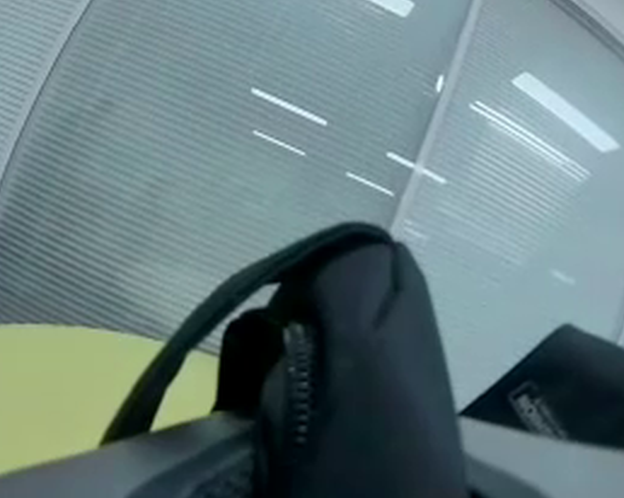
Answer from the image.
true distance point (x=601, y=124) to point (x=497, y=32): 56.9 centimeters
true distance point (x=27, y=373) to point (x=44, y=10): 101.0 centimeters
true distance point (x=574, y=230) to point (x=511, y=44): 70.1 centimeters
